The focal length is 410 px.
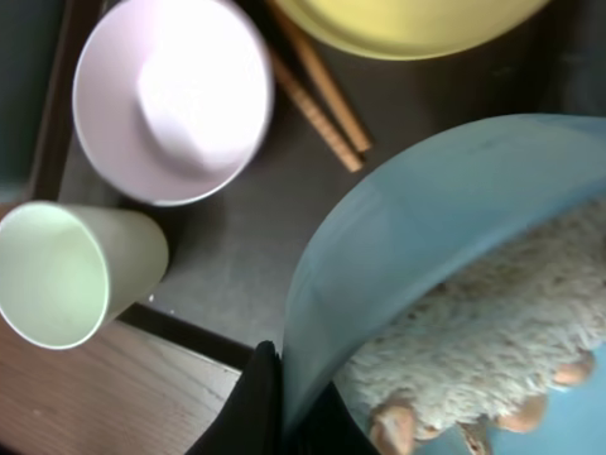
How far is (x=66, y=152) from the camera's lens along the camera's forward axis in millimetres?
288

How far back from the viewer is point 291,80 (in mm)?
256

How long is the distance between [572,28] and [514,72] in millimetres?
36

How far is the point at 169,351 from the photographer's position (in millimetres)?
294

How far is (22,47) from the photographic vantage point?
26.2 cm

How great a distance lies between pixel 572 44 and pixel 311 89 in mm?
146

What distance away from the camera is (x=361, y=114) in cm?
25.4

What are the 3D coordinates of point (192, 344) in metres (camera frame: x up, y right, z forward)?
(-0.083, -0.078, 0.286)

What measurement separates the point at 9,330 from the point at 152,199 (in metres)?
0.20

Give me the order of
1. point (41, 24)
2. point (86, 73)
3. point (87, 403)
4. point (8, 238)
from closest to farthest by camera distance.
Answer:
point (8, 238) → point (86, 73) → point (41, 24) → point (87, 403)

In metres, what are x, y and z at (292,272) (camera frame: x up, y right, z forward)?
(-0.029, -0.007, 0.271)

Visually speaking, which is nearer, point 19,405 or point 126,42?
point 126,42

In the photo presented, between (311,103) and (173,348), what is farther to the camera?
(173,348)

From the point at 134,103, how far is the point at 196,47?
0.185ft

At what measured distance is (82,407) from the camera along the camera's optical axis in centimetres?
31.2

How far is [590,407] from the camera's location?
0.13m

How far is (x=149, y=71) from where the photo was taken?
0.880 feet

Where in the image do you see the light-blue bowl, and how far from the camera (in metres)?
(486, 215), 0.065 metres
